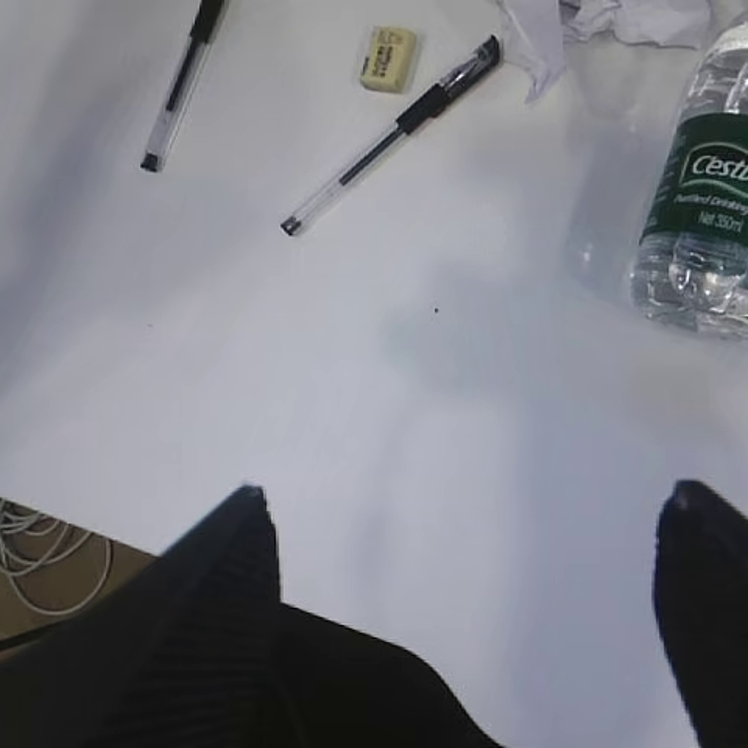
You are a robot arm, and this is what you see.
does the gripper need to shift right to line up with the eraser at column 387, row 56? No
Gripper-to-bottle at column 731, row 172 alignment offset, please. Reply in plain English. Translate 112 mm right and 9 mm up.
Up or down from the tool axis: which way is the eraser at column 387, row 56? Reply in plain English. It's up.
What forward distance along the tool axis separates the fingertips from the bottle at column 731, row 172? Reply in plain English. Roughly 205 mm.
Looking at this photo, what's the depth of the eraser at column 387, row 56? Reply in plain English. Looks like 409 mm.
